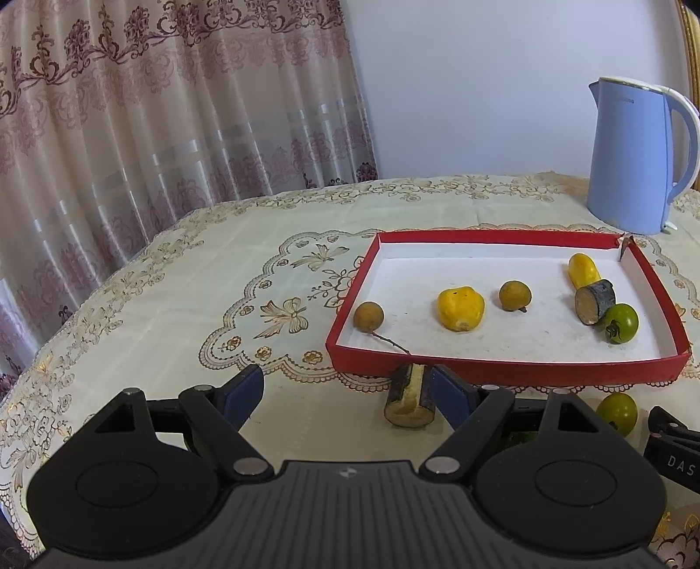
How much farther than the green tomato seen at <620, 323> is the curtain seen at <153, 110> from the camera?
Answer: The camera's distance to the curtain seen at <153, 110> is greater than its distance to the green tomato seen at <620, 323> by 515 millimeters.
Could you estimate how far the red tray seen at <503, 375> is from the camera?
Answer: The distance from the camera to the red tray seen at <503, 375> is 214 millimeters.
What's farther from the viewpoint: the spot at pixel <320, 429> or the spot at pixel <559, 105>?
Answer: Measured from the camera, the farther of the spot at pixel <320, 429> and the spot at pixel <559, 105> is the spot at pixel <559, 105>.
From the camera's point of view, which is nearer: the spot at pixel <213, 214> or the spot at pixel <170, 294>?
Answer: Comparing the spot at pixel <213, 214> with the spot at pixel <170, 294>, the nearer to the camera is the spot at pixel <170, 294>.
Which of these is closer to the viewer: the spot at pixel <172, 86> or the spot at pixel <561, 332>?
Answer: Looking at the spot at pixel <172, 86> and the spot at pixel <561, 332>, the camera sits closer to the spot at pixel <561, 332>.
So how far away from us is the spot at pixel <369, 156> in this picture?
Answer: The camera sees the spot at pixel <369, 156> at a depth of 1361 millimeters.
